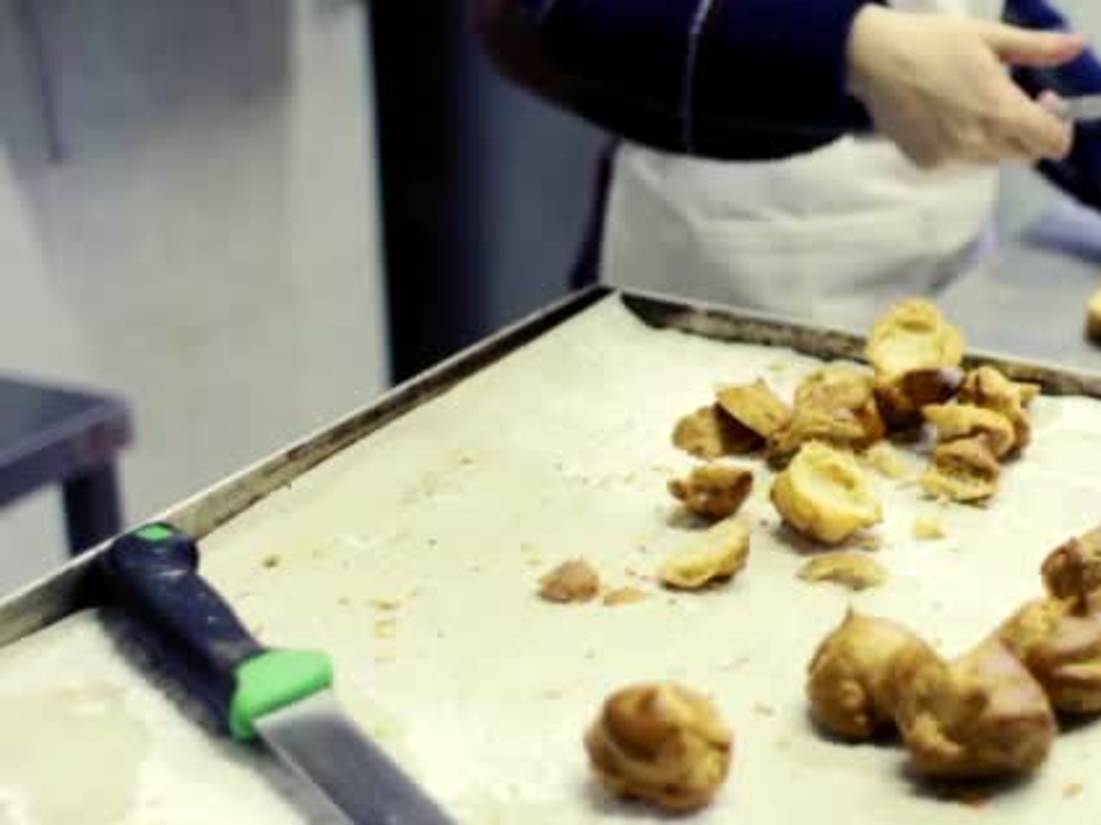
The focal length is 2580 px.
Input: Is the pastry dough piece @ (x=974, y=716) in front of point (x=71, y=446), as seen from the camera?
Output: yes
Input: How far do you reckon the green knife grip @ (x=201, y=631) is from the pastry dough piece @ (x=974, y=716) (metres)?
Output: They're about 0.33 m apart.
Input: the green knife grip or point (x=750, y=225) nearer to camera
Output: Should be the green knife grip.
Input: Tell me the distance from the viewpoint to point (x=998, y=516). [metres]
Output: I'd say 1.25 m.
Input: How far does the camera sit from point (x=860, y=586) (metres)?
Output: Roughly 1.19 m from the viewpoint.
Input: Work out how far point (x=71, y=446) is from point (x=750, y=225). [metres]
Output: Best guess: 0.49 m.
